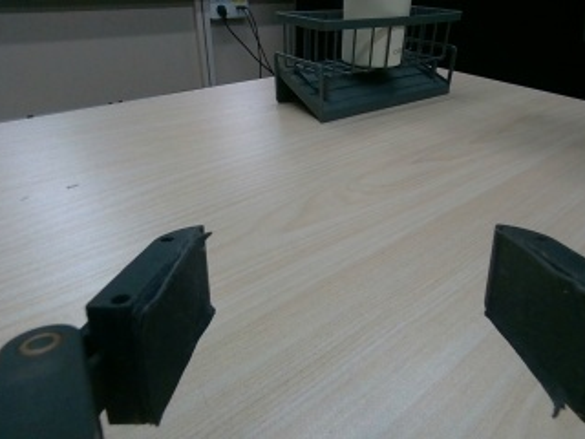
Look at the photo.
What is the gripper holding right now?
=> Nothing, it's empty.
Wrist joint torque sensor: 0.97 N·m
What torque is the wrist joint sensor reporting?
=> The wrist joint torque sensor reads 0.97 N·m.
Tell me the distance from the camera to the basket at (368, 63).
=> 49.9 centimetres
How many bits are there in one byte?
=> Eight bits.
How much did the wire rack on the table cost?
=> I can't tell from the photo.
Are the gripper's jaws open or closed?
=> The gripper's jaws are open, with a wide gap between them.
